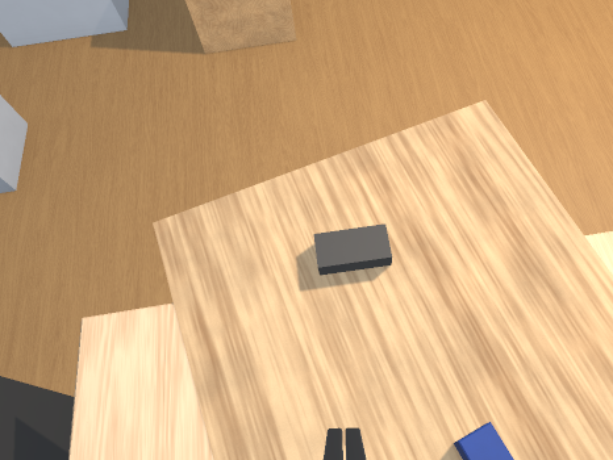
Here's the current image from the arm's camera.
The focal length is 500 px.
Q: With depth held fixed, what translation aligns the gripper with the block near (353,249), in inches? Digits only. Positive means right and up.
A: (0.5, 0.2)
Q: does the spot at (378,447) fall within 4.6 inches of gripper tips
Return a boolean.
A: false
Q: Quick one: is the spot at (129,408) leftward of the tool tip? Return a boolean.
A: true
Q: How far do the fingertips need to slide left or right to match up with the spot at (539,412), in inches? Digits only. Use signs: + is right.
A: 6.3
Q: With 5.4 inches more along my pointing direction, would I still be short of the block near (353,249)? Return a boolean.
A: true
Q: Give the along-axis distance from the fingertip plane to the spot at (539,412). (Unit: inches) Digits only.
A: 8.9
